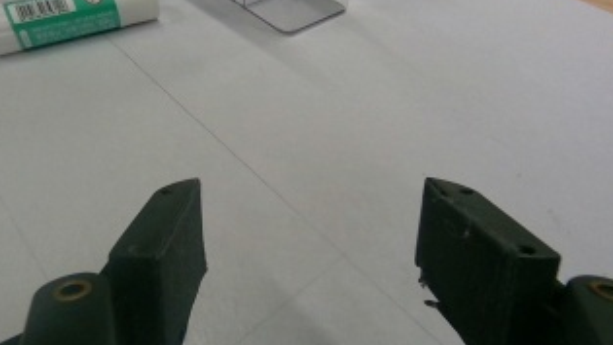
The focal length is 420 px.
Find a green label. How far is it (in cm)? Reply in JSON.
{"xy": [57, 16], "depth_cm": 23.1}
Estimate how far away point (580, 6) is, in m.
0.308
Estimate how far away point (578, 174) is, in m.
0.201
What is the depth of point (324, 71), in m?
0.242
